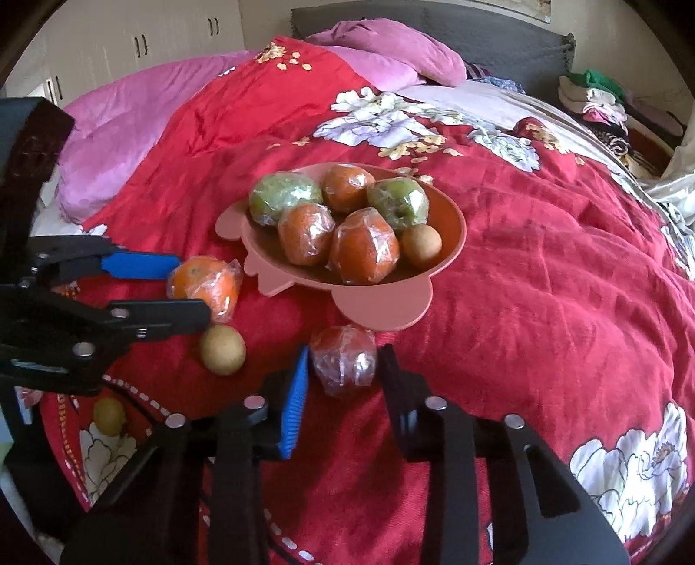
### To pick up the orange at (x=365, y=252), how wide is it across? Give it in mm.
36

### What's the camera depth reading for the salmon-pink bowl? Give it in mm.
119

